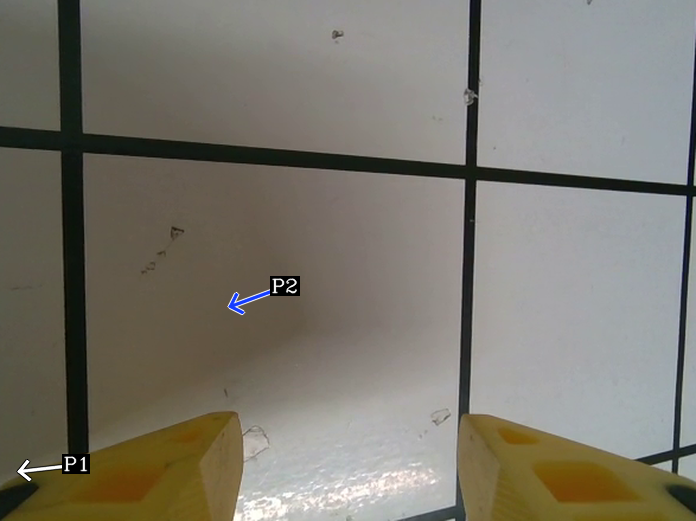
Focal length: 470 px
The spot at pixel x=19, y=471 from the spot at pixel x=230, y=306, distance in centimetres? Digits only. 5.4
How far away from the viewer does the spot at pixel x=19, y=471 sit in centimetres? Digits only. 9.4
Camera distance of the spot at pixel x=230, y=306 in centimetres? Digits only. 10.9
